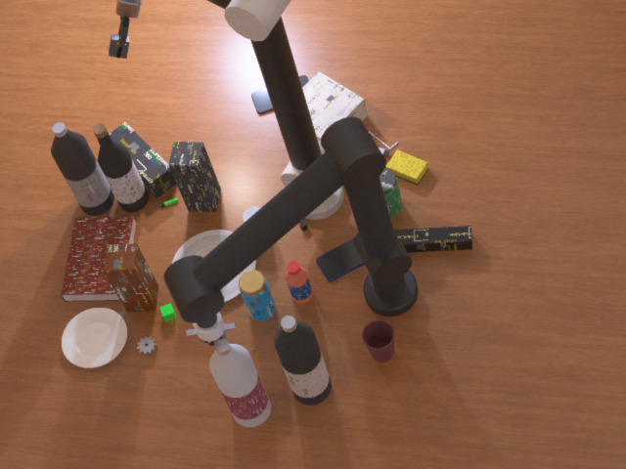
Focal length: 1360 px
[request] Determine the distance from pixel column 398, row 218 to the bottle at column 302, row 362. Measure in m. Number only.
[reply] 0.55
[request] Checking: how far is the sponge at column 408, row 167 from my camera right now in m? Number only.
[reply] 3.25
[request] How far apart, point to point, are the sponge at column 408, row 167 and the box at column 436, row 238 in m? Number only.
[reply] 0.22
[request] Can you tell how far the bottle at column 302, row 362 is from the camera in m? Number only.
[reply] 2.82
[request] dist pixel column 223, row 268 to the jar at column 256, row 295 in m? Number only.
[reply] 0.35
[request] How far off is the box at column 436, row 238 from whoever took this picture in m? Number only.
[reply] 3.12
